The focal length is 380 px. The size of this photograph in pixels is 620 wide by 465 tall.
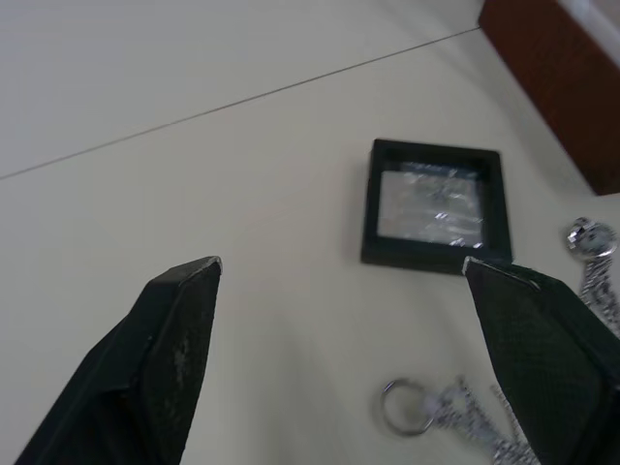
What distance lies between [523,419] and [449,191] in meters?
0.153

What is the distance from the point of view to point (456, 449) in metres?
0.153

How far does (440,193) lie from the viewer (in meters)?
0.212

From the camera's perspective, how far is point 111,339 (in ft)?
0.204

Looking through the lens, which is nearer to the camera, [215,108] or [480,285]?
[480,285]

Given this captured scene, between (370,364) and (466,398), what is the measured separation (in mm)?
42

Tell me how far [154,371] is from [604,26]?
0.260 m

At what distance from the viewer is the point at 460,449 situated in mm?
153

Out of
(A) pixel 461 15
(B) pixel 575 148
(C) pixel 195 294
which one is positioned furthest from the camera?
(A) pixel 461 15

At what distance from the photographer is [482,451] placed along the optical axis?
0.494ft

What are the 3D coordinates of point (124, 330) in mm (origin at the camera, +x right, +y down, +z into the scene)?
(-31, 16, 63)

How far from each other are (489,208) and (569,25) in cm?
11.9

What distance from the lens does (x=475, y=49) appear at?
276 mm

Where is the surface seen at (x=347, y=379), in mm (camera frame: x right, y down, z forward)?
(16, 63, 165)

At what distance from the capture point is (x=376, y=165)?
0.681 ft

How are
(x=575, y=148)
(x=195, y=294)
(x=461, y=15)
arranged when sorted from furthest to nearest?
1. (x=461, y=15)
2. (x=575, y=148)
3. (x=195, y=294)

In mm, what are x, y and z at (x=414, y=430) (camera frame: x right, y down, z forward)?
(43, 82, 157)

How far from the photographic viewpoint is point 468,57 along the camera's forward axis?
27.3 centimetres

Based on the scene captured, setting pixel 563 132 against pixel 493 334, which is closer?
pixel 493 334

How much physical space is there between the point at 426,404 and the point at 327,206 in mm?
110

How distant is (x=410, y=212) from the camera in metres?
0.207

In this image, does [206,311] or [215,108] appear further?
[215,108]

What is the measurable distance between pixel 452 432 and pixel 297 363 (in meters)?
0.070
